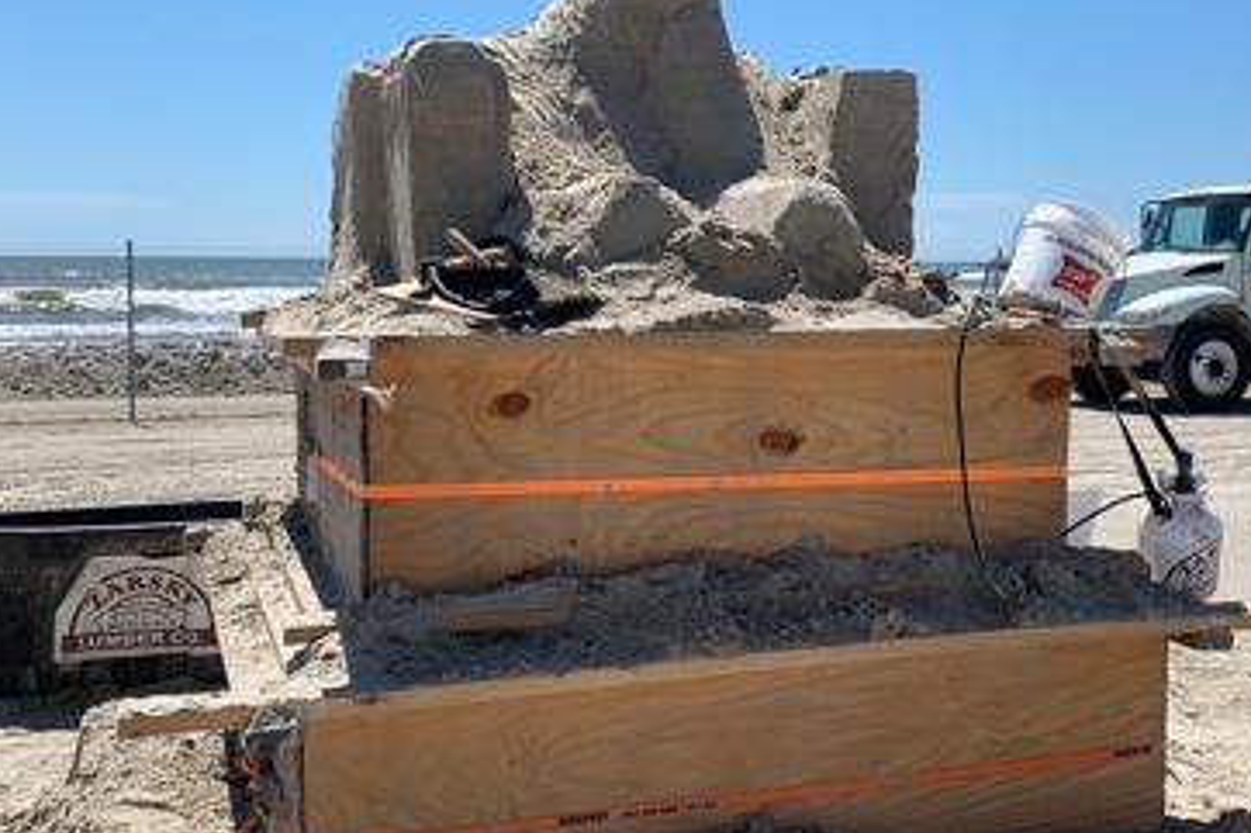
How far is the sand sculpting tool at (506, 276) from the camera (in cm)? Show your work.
Edge pixels: (445, 237), (602, 305)
Physical size across the line of sight ≈ 36.5 cm
Apparent size = √((602 − 445)² + (305 − 237)²) = 171 px
Focal length ≈ 1580 px
Distance from the camera = focal length × physical size / apparent size = 1580 × 36.5 / 171 = 337.3 cm
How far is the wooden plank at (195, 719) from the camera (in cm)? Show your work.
Edge pixels: (115, 726), (254, 714)
Physical size across the line of sight ≈ 24.4 cm
Apparent size = √((254 − 115)² + (726 − 714)²) = 140 px
Distance from the camera = focal length × physical size / apparent size = 1580 × 24.4 / 140 = 275.4 cm
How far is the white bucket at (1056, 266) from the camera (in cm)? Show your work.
Edge pixels: (1083, 206), (1050, 312)
Physical size across the line of sight ≈ 25.2 cm
Apparent size = √((1083 − 1050)² + (312 − 206)²) = 111 px
Distance from the camera = focal length × physical size / apparent size = 1580 × 25.2 / 111 = 358.7 cm
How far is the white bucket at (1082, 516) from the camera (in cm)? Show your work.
Edge pixels: (1086, 486), (1084, 546)
Physical size across the line of sight ≈ 16.1 cm
Apparent size = √((1086 − 1084)² + (546 − 486)²) = 60 px
Distance from the camera = focal length × physical size / apparent size = 1580 × 16.1 / 60 = 424.0 cm
